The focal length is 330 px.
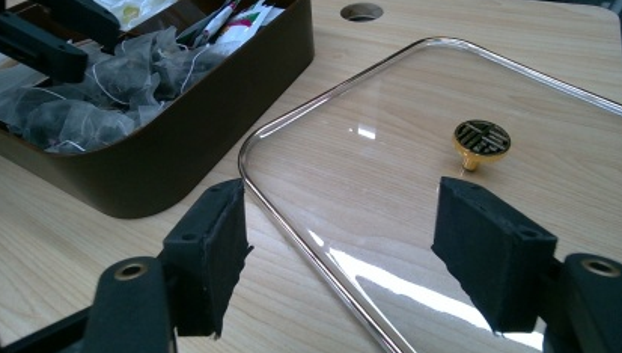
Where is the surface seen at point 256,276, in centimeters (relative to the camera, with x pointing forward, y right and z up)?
(18.4, -3.0, -5.6)

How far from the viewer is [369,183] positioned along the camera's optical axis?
22.0cm

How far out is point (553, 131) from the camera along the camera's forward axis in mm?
235

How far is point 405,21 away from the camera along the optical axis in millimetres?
357

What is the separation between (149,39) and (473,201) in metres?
0.260

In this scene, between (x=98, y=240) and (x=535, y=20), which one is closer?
(x=98, y=240)

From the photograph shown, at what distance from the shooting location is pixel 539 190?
0.205 m

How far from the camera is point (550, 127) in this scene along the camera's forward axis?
0.782 feet

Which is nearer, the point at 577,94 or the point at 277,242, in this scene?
the point at 277,242

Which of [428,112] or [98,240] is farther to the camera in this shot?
[428,112]

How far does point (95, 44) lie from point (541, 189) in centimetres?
34.4

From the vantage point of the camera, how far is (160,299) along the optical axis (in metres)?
0.054

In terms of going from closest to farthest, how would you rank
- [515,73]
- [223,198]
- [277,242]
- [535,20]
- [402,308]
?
[223,198]
[402,308]
[277,242]
[515,73]
[535,20]

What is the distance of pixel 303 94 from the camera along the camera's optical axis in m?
0.289

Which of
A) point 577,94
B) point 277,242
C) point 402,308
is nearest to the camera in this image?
point 402,308

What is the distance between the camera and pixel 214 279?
0.222 feet

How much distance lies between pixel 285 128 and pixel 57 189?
0.173m

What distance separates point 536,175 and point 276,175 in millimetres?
173

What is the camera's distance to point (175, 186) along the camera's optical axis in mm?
213

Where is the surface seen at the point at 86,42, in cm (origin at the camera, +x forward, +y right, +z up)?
(29.0, -20.0, 11.9)

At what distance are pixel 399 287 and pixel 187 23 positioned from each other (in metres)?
0.311

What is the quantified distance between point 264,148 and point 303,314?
12.7 cm

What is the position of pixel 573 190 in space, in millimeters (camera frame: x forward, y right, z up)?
(203, 164, -9)
